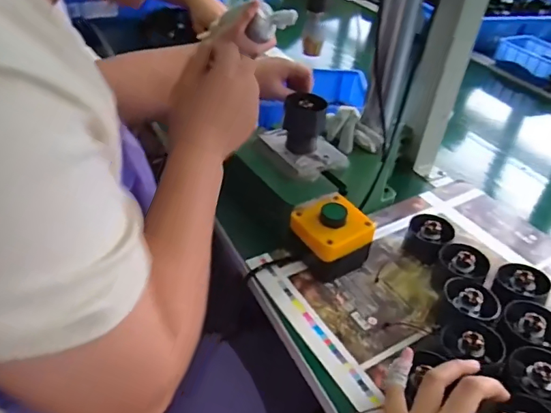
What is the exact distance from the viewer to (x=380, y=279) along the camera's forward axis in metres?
0.50

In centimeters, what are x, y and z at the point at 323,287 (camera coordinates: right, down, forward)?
(5.0, 8.5, 48.6)

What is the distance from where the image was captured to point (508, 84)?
3.299 ft

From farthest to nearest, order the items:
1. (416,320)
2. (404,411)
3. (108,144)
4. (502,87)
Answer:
(502,87) → (416,320) → (404,411) → (108,144)

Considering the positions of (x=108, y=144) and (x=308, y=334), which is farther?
(x=308, y=334)

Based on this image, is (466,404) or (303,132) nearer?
(466,404)

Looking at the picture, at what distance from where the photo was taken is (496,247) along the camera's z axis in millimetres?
552

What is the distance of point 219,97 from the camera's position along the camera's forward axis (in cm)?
44.4

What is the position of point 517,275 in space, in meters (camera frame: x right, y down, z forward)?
(0.238, 0.068, 0.460)

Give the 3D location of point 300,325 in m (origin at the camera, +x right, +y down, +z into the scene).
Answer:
(0.024, 0.115, 0.451)

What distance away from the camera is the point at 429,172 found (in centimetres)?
66.3

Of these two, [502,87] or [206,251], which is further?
[502,87]

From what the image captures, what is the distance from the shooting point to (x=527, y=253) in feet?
1.78

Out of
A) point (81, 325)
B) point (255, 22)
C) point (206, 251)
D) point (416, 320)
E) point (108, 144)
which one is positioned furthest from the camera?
point (255, 22)

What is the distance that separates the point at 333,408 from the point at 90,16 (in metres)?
1.00

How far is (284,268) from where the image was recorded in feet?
1.65

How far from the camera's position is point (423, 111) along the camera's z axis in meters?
0.63

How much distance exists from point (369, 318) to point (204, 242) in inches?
7.11

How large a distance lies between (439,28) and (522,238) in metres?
0.27

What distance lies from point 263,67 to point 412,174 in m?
0.27

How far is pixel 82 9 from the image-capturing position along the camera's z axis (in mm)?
1024

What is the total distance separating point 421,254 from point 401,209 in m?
0.09

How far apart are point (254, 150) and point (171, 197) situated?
0.19m
